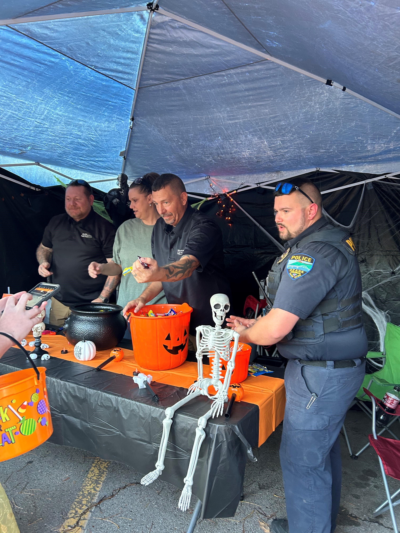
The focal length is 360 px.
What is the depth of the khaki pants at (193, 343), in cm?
271.1
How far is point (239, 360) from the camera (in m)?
2.00
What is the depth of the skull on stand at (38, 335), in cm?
251.2
